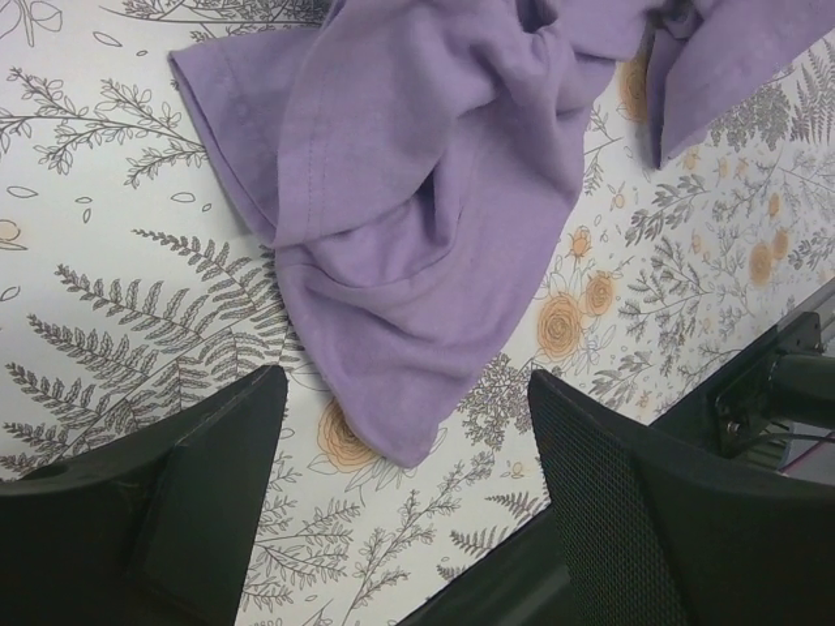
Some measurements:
(1) How far ahead of the fingertips, along the gripper's axis, is the cloth seen at (395, 144) (cm)?
Solution: ~10.1 cm.
(2) pointing line of jaws within 3 cm of the cloth seen at (395, 144)
Solution: Yes.
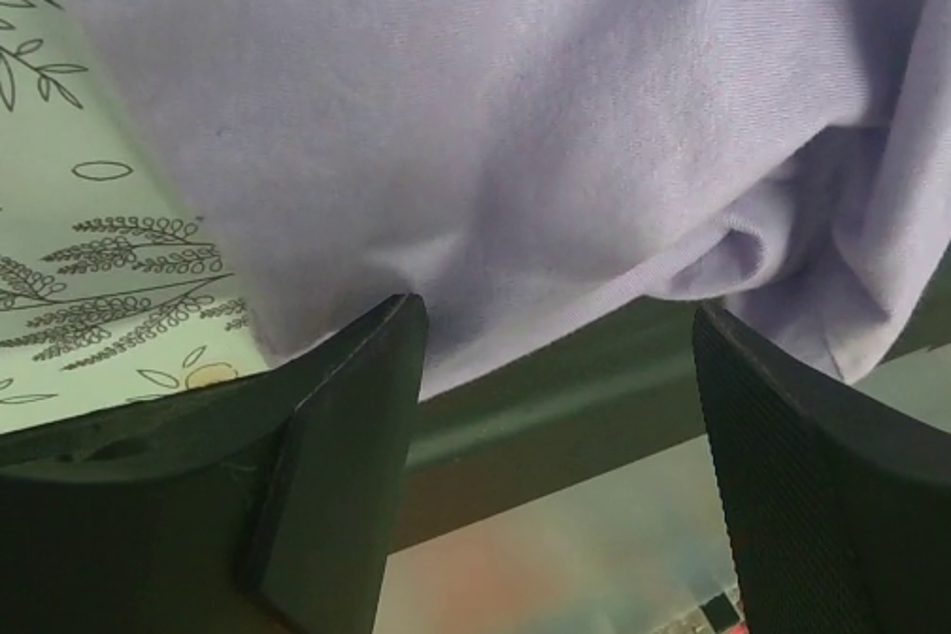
(3) How far ahead of the fingertips, along the gripper's axis, is the cloth seen at (529, 48) (cm)?
Solution: ~2.8 cm.
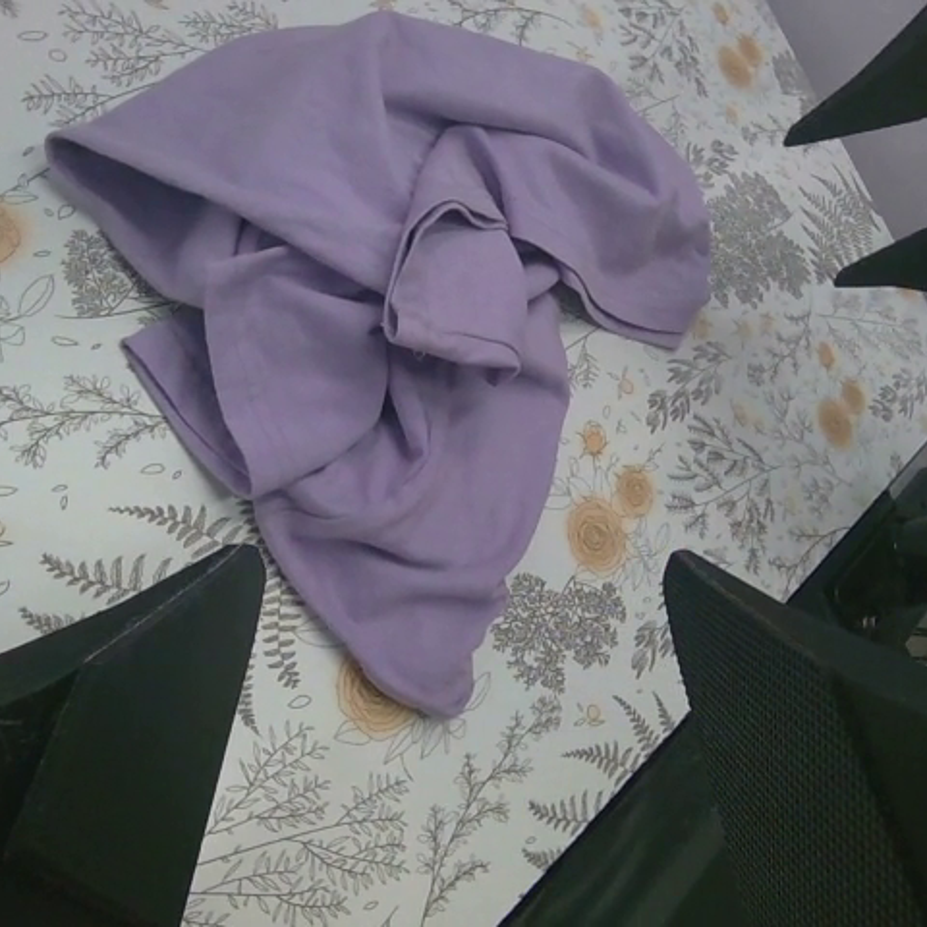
(4) How far ahead of the fingertips, along the gripper's axis, is the cloth seen at (369, 194) (cm)?
Solution: ~20.6 cm.
